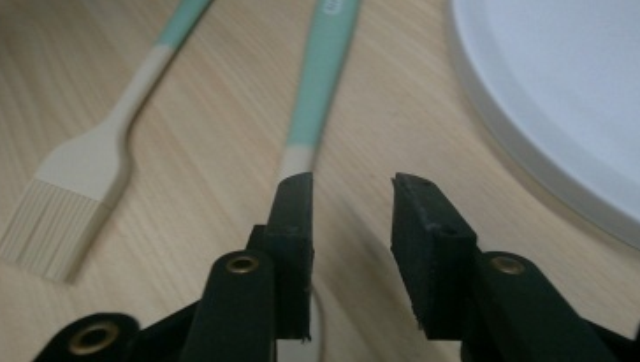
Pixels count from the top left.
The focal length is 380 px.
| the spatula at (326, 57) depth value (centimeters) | 14.6 |
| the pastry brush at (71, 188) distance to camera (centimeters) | 13.5 |
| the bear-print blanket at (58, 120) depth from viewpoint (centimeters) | No bear-print blanket visible. |
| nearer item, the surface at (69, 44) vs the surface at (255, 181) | surface at (255, 181) |
